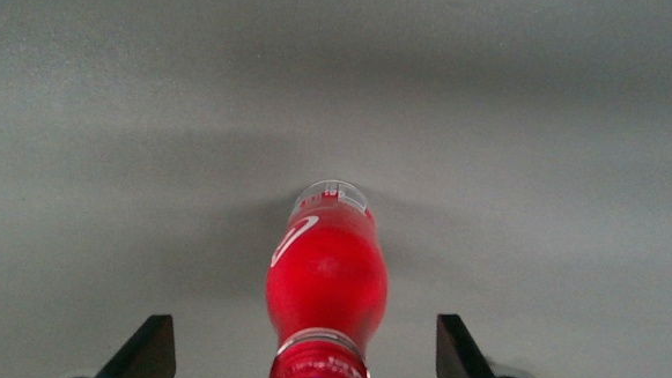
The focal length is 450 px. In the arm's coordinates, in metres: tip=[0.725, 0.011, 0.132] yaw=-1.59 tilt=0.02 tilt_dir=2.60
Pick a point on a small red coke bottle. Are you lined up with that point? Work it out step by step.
Small red coke bottle: pixel (326, 282)
Spot straight below the gripper: (300, 323)
Offset right in the picture ≈ 0.010 m
Offset up in the picture ≈ 0.014 m
Picture right, in the arm's axes = (cos(yaw), sin(yaw)) = (cos(-1.59), sin(-1.59)) = (-0.019, -1.000)
Picture up, in the arm's axes = (-sin(yaw), cos(yaw)) = (1.000, -0.019)
Move = offset right × picture right + offset up × picture up = 0.010 × (-0.019, -1.000) + 0.014 × (1.000, -0.019) = (0.014, -0.010) m
New position = tip + move = (0.725, 0.011) + (0.014, -0.010) = (0.739, 0.001) m
Distance to move = √(0.014² + (-0.010)²) = 0.017 m
Lined up (within 0.02 m)? 0.017 < 0.02, so yes
